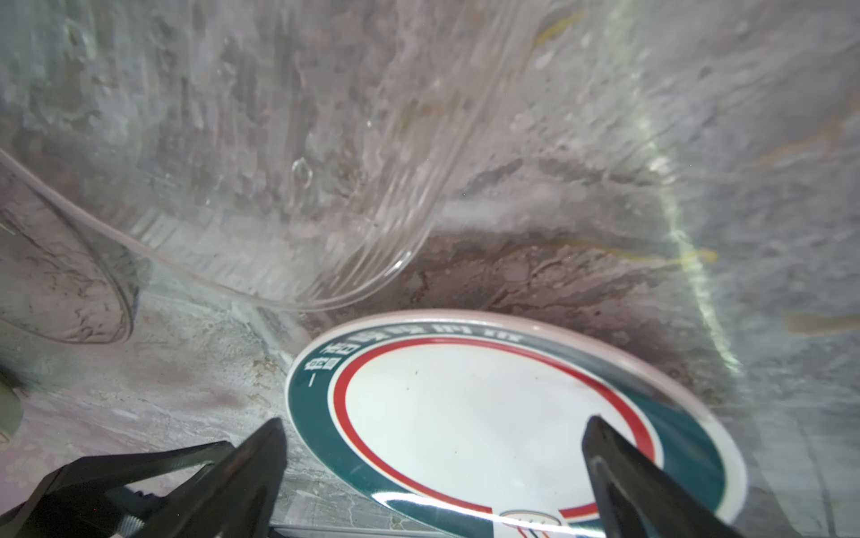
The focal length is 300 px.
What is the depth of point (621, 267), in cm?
8.5
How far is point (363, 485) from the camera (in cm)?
18.3
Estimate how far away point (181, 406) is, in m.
0.23
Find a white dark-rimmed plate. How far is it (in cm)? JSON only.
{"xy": [443, 406], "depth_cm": 13.5}
